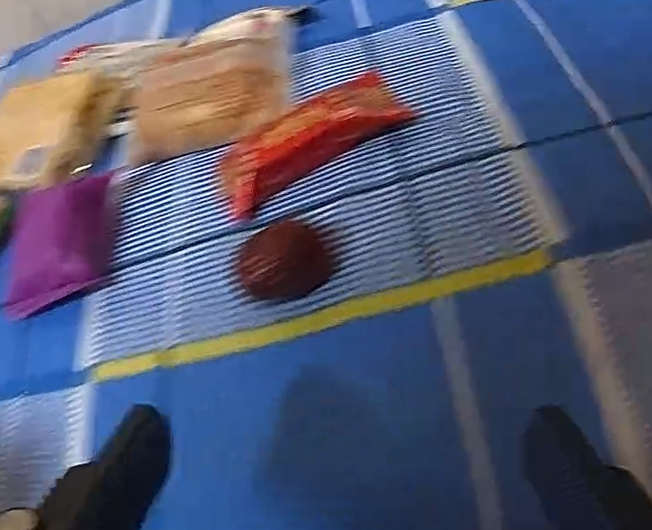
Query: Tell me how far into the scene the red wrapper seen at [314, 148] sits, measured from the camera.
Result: 20.9 centimetres
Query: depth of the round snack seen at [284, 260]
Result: 17.5 centimetres
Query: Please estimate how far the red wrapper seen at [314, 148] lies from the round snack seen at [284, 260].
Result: 5.6 centimetres
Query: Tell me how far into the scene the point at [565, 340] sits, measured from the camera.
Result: 14.6 centimetres
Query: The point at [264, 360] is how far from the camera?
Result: 17.4 centimetres
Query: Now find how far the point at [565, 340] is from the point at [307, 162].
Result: 11.7 centimetres
